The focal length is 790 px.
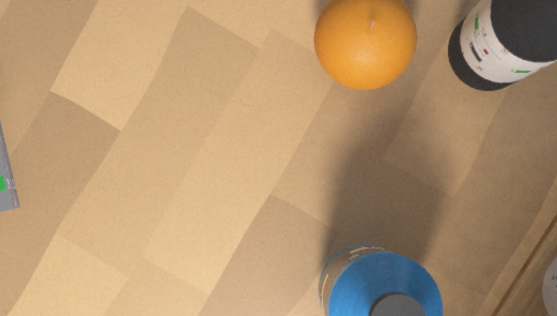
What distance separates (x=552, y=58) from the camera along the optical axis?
46.2 centimetres

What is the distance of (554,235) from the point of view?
573 millimetres

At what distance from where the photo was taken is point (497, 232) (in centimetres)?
58.4

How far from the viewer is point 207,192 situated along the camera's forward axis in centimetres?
58.4

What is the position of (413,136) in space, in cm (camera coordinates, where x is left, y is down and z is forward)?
(-10.0, -1.6, 58.8)

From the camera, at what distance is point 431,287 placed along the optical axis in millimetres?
462

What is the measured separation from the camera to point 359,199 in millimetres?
585

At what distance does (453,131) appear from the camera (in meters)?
0.588

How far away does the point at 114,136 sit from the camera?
1.925 ft

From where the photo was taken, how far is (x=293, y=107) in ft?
1.931
